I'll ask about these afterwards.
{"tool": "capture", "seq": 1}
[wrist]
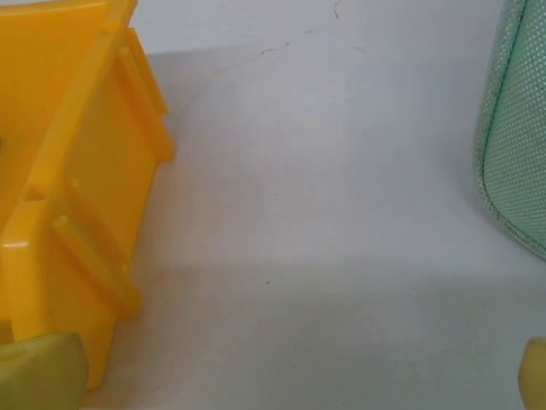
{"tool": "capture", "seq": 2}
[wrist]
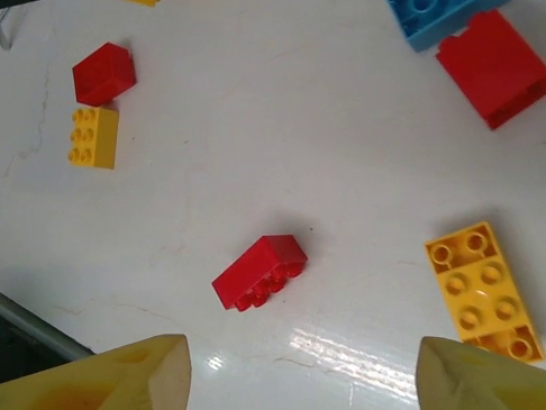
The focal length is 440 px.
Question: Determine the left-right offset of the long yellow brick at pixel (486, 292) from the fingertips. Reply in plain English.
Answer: The lateral move that lines the hand up with the long yellow brick at pixel (486, 292) is 8.2 centimeters to the right.

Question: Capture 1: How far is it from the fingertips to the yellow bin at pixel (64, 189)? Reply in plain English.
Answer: The Euclidean distance from the gripper fingertips to the yellow bin at pixel (64, 189) is 9.0 centimeters.

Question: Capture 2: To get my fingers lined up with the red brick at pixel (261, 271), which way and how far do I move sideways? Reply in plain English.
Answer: In the left-right direction, the red brick at pixel (261, 271) is displaced from the claw by 2.3 centimeters to the left.

